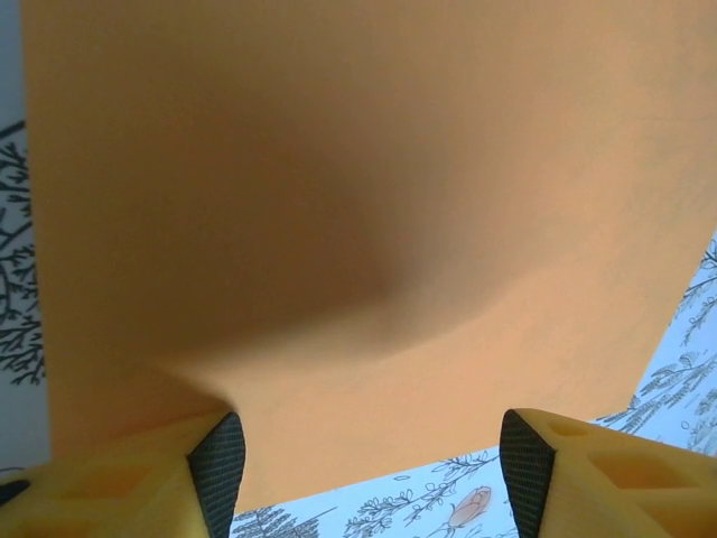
[INFO] fingertips to the orange sheet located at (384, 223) (centimetres): right: 0, up: 4, forward: 2
